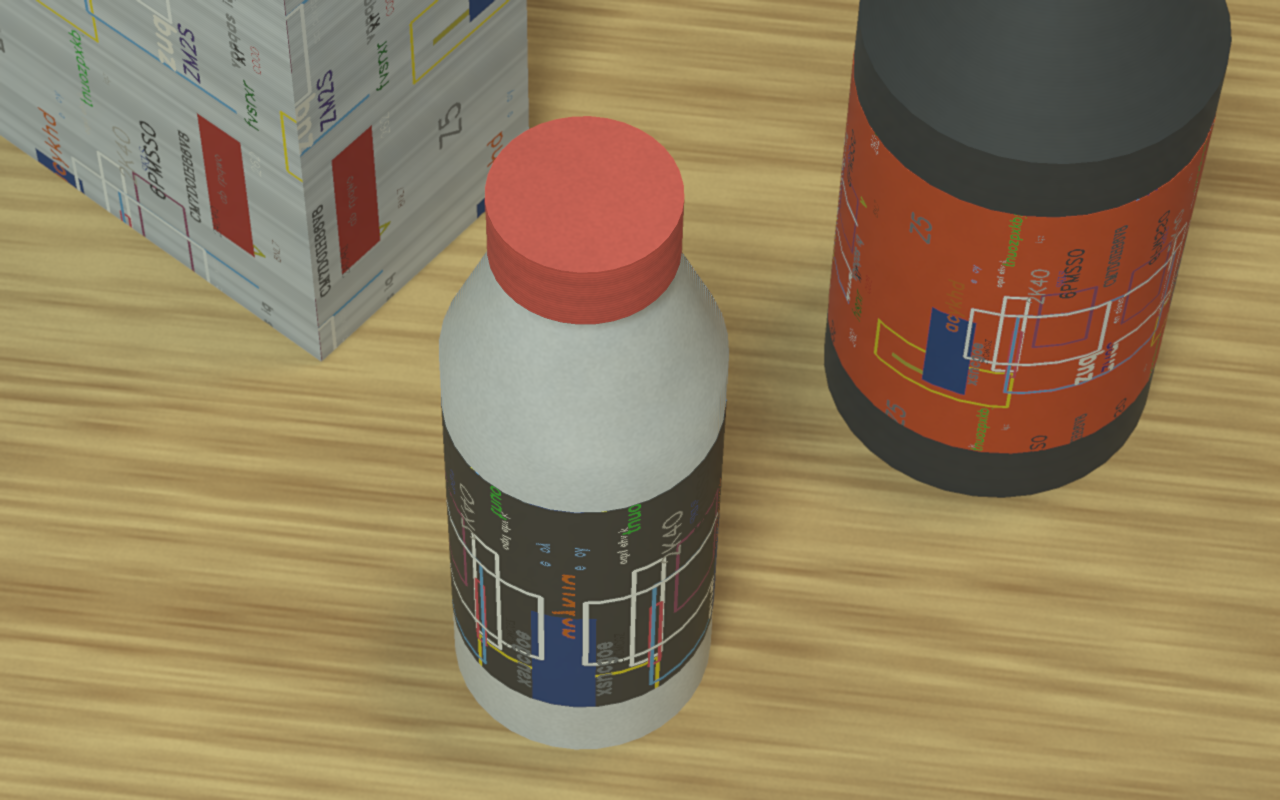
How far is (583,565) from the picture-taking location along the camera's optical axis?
1.805 feet

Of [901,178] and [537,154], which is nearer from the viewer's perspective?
[537,154]

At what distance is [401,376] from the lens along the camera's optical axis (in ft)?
2.120

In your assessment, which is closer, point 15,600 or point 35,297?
point 15,600

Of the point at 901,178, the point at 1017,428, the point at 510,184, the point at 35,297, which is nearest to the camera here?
the point at 510,184

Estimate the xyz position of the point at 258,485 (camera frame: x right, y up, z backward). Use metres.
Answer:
(-0.071, -0.016, -0.631)

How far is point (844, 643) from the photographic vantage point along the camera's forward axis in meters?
0.614

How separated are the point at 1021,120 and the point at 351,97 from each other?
12.4 centimetres

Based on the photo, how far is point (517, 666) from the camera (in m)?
0.582

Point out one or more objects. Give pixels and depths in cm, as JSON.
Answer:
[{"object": "bottle", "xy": [583, 441], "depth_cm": 52.4}]

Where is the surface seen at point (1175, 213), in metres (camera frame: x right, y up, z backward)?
(0.092, 0.032, -0.580)

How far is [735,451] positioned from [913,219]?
0.078 meters

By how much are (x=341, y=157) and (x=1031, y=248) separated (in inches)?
5.00

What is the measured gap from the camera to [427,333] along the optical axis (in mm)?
652

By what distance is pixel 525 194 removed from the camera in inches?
19.99

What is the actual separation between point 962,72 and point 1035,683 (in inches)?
4.78

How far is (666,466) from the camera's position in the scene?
1.753ft

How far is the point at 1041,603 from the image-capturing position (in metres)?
0.619
